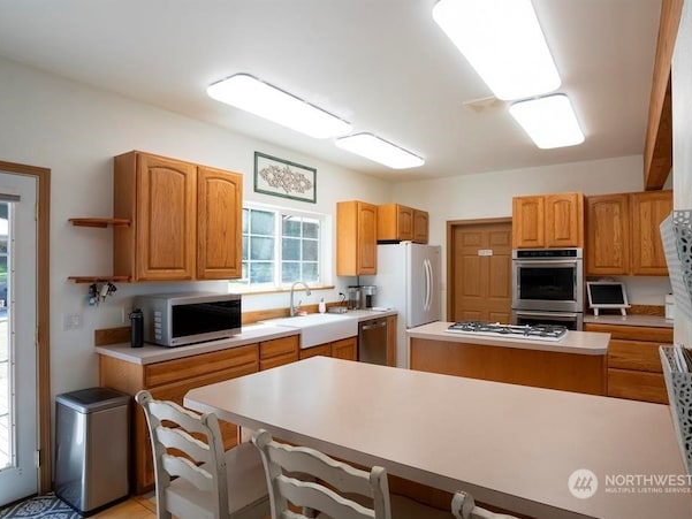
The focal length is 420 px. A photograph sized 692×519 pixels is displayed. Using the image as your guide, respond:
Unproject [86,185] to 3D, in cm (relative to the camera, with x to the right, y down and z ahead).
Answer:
(-174, -50, 280)

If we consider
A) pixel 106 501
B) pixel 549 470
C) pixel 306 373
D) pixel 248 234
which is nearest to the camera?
pixel 549 470

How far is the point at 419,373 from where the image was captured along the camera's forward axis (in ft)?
6.56

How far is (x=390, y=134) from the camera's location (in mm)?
3759

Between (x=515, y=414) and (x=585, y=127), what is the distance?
3131mm

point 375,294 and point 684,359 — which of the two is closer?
point 684,359

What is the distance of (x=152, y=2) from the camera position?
75.1 inches

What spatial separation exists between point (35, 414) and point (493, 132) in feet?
13.2

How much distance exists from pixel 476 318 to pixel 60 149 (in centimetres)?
475

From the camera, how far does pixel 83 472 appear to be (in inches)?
91.9

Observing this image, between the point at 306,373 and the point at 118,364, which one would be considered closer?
the point at 306,373

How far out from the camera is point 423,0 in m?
1.88

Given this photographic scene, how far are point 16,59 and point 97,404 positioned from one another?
207 centimetres

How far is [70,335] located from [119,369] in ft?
1.28

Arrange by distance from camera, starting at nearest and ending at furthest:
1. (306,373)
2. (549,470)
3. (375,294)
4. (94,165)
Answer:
(549,470) < (306,373) < (94,165) < (375,294)

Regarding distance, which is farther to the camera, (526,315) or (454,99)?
(526,315)

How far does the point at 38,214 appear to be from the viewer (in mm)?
2555

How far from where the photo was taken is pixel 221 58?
2397mm

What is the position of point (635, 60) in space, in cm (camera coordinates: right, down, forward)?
(169, -116, 242)

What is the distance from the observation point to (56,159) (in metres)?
2.66

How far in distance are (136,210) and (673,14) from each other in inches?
115

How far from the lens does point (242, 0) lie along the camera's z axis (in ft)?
6.23

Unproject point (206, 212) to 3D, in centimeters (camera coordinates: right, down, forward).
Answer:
(-106, -36, 316)
